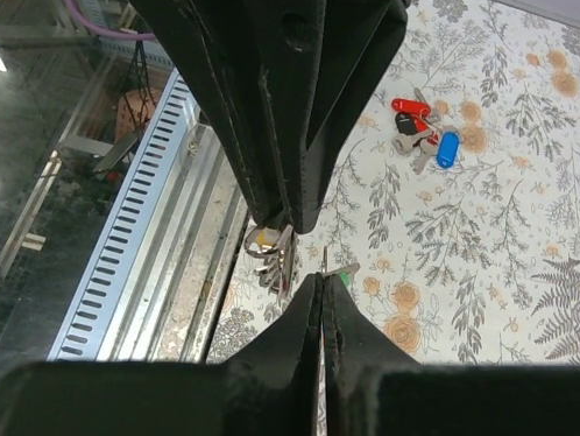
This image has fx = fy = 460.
1. Of the surface at (334, 42) and the surface at (120, 91), which sits deeper in the scene? Return JSON.
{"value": "surface at (120, 91)"}
2. how far away is the surface at (42, 346) from the camera in this shot
Answer in cm. Return JSON.
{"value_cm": 42.0}
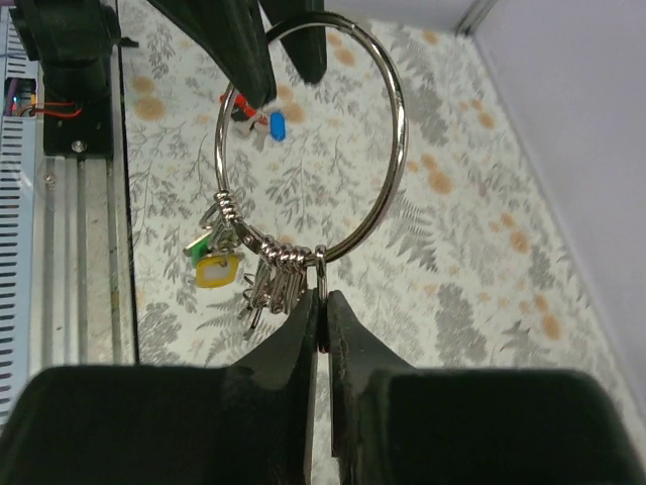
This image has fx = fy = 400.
3. Of the surface at (371, 273) and the surface at (565, 73), which sits deeper in the scene? Return JSON.
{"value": "surface at (565, 73)"}
4. how far away is the surface at (575, 253) from the camera in this shot
Answer in cm. Return JSON.
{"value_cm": 71.4}
